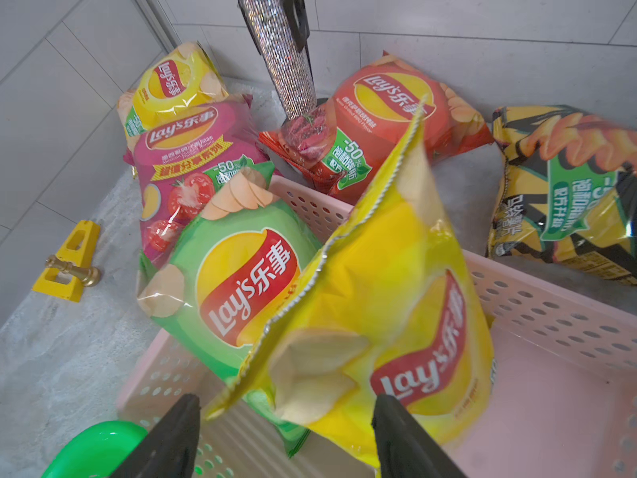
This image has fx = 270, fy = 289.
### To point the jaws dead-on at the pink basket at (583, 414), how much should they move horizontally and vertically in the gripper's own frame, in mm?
Right by 224 millimeters, then down by 104 millimeters.

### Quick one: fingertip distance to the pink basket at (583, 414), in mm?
~257 millimeters.

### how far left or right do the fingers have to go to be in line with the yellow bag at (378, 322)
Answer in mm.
Right by 38 millimeters.

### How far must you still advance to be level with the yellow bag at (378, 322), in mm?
~27 millimeters.

